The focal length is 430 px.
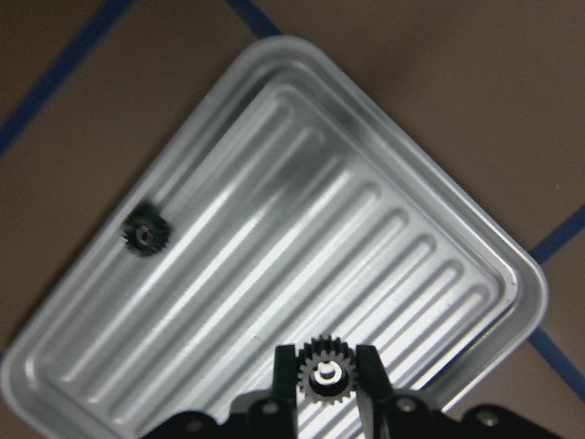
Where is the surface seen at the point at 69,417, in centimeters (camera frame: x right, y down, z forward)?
(-13.3, 11.7, 24.9)

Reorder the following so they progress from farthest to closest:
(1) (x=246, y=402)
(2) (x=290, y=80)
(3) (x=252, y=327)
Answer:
(3) (x=252, y=327) → (2) (x=290, y=80) → (1) (x=246, y=402)

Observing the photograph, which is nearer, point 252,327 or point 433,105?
point 433,105

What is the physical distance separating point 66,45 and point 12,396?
0.637 ft

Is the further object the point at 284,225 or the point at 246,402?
the point at 284,225

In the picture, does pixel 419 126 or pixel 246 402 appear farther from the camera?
pixel 419 126

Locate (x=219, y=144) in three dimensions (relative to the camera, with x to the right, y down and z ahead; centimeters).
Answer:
(-3.9, -3.9, 22.1)

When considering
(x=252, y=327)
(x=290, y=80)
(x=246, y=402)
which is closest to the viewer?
(x=246, y=402)

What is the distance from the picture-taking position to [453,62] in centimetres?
21.2

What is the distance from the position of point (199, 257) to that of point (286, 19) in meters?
0.131

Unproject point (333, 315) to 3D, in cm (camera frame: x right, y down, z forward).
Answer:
(2.2, 5.3, 23.6)

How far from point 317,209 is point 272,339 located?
0.078 m

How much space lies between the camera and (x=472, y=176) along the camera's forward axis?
222mm

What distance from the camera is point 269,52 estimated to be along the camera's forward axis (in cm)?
20.5

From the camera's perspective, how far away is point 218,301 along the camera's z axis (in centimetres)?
23.7

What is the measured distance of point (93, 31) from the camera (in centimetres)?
21.4

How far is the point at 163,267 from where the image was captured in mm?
234

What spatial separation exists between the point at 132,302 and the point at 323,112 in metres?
0.147

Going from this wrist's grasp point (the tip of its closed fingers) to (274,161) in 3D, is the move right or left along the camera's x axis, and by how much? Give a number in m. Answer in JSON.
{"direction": "left", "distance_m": 0.022}

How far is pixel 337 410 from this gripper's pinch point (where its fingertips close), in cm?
10.4

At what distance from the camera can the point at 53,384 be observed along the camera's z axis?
0.814 feet

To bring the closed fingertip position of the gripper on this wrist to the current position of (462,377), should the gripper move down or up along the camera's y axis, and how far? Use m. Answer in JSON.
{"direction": "down", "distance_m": 0.031}

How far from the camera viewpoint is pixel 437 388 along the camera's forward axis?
24.2 centimetres

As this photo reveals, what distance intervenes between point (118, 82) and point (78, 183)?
58 millimetres

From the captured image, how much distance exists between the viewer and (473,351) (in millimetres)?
238

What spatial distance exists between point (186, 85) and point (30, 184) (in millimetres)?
102

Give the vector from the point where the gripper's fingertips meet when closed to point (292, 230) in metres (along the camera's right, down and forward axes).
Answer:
(-0.013, -0.052, 0.068)
